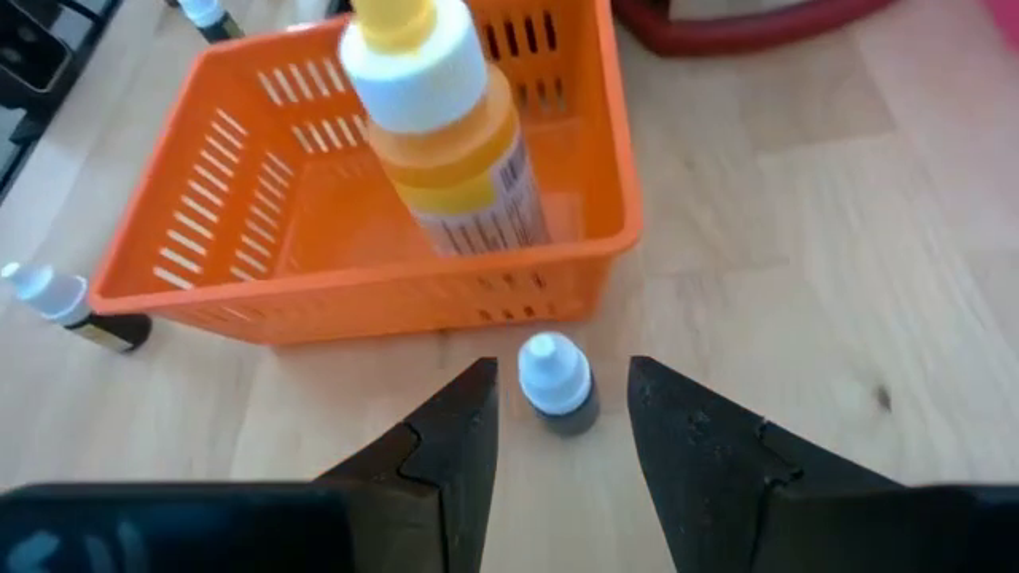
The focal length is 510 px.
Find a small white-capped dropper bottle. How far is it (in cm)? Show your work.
Position in the image: (558, 381)
Endpoints: (527, 399), (589, 368)
Size in pixels = √((589 - 527)² + (399 - 368)²) = 69 px
Real size ≈ 1.8 cm
Distance from the camera = focal length · real size / size in pixels = 510 · 1.8 / 69 = 13.3 cm
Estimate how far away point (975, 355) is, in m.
0.138
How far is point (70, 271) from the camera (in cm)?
23.8
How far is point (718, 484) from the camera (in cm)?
6.8
